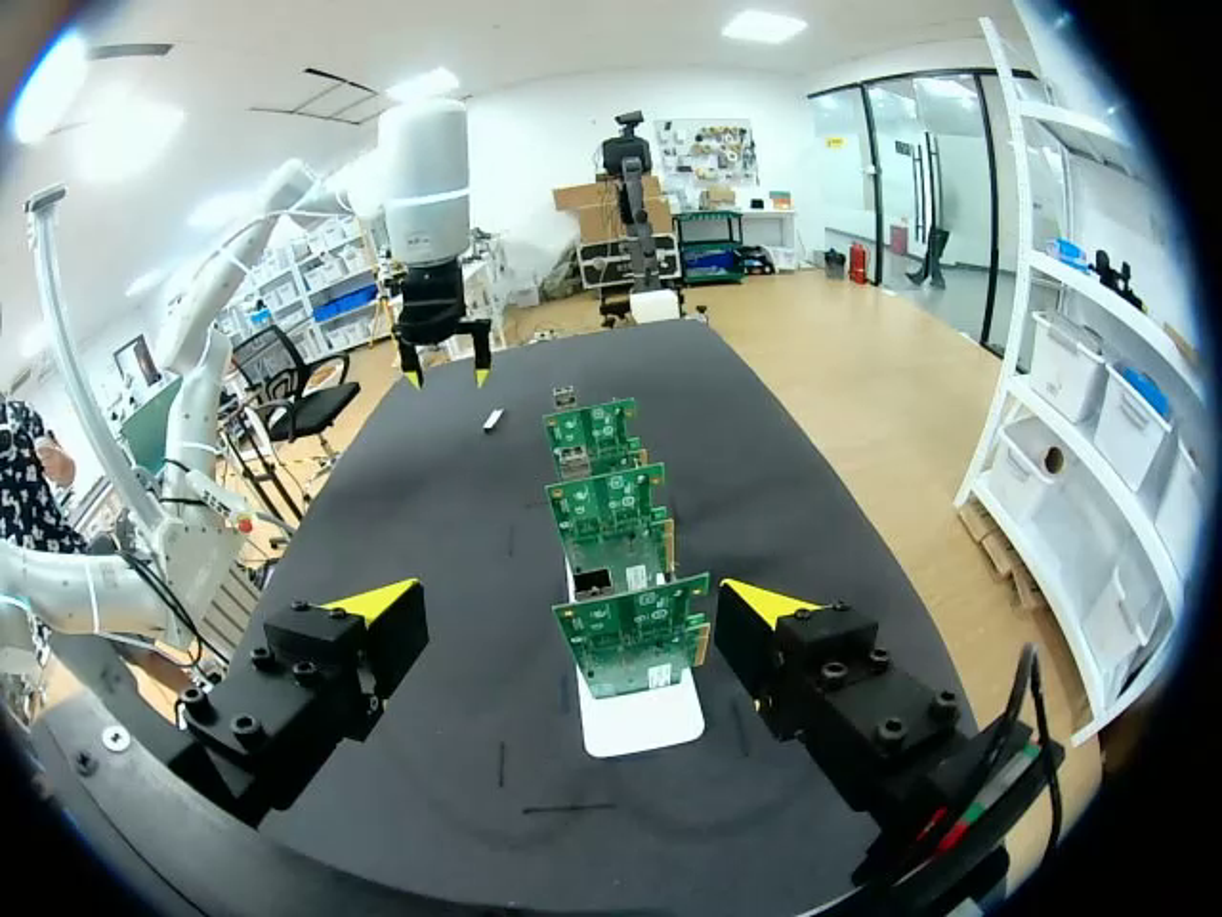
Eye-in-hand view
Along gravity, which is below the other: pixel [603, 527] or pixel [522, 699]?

Pixel [522, 699]

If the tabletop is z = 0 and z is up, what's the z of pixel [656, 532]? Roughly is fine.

Around 4 inches

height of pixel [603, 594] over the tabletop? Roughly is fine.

Around 6 inches

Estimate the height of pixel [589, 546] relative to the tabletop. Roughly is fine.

Around 4 inches

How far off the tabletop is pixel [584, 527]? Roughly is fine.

Around 4 inches

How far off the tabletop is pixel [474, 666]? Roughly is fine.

Around 0 inches

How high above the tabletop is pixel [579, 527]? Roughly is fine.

Around 4 inches

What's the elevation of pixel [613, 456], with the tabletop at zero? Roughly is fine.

Around 4 inches

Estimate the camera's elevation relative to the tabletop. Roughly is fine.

Around 11 inches

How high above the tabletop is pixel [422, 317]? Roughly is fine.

Around 8 inches

